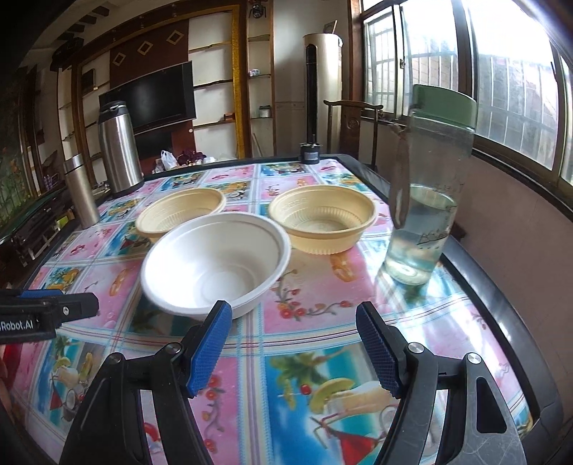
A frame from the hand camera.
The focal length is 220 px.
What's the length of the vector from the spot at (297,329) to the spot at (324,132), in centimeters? 203.4cm
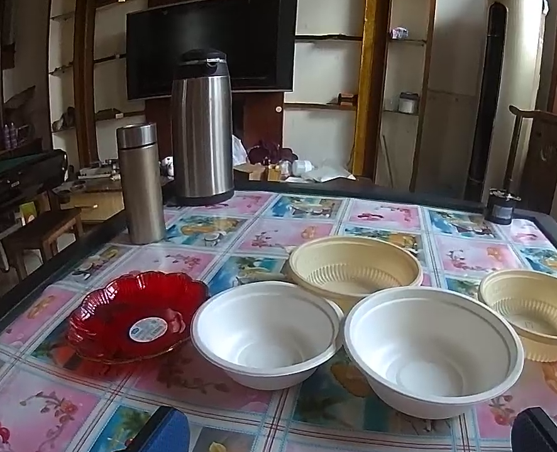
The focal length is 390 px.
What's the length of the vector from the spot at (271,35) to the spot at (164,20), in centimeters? 81.1cm
